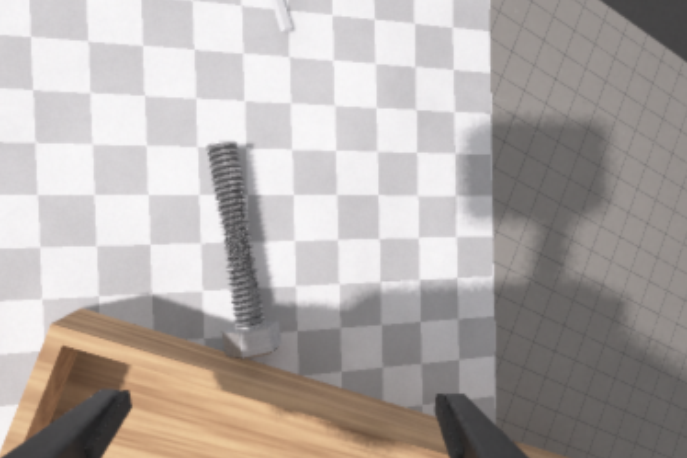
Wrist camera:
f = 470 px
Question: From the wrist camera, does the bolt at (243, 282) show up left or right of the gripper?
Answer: Left

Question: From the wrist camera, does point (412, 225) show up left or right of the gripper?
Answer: Right

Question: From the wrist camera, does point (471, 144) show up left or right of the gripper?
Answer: Right

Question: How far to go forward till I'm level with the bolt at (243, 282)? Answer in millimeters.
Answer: About 68 mm

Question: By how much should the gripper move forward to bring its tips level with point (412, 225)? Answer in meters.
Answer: About 0.107 m

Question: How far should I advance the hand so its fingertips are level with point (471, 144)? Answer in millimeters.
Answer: About 126 mm

